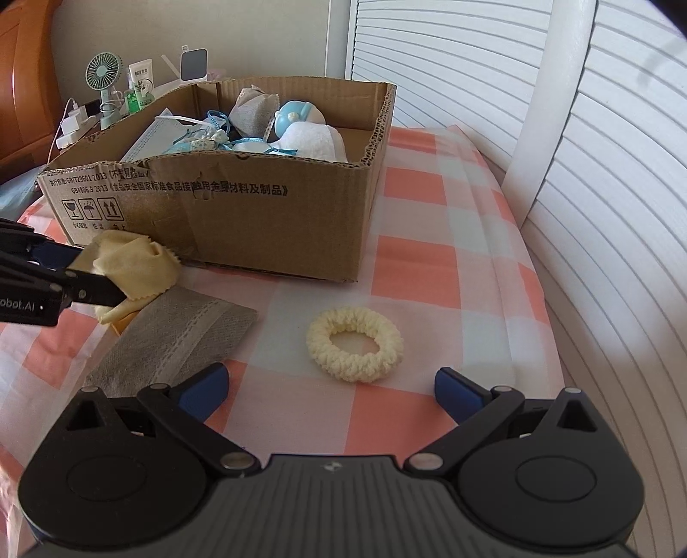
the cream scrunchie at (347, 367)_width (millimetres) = 48
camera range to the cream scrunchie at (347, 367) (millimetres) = 149
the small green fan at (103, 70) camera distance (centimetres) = 48
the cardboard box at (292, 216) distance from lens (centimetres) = 15
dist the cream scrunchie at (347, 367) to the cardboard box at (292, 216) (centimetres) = 8
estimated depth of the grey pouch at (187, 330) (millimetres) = 152
